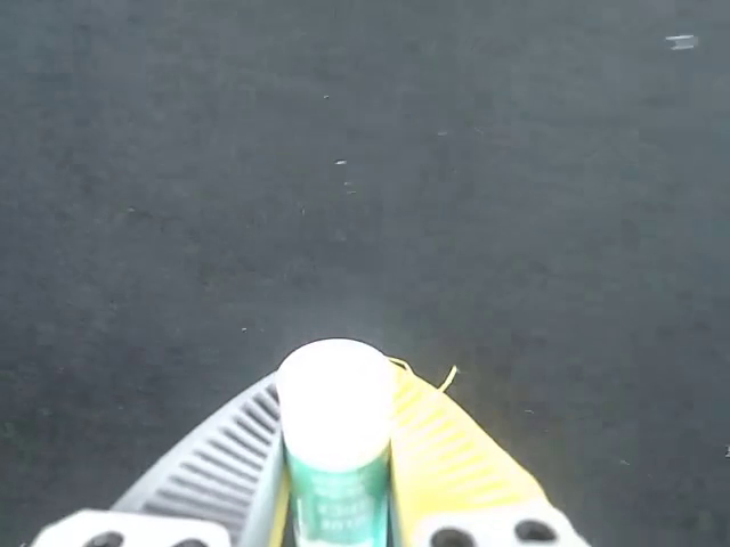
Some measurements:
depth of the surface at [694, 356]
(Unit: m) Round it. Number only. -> 0.23
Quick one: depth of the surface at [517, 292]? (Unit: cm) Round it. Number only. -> 21
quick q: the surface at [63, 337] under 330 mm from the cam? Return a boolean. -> True
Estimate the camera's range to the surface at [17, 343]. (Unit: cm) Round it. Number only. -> 19
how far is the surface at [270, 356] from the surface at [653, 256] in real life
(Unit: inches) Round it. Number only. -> 6
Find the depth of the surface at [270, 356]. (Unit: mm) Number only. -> 208
